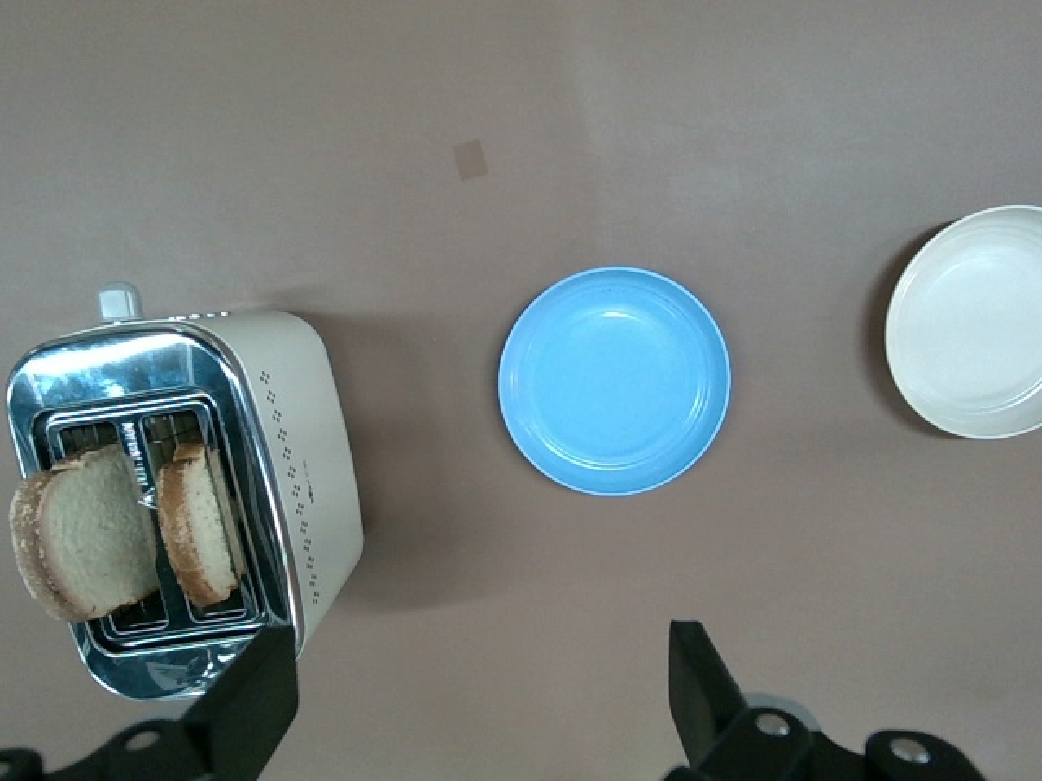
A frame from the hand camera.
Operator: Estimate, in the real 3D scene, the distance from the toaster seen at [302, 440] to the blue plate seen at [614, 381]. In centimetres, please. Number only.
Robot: 26.4
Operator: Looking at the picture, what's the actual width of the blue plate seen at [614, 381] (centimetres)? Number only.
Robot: 20.1
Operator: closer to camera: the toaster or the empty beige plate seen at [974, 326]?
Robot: toaster
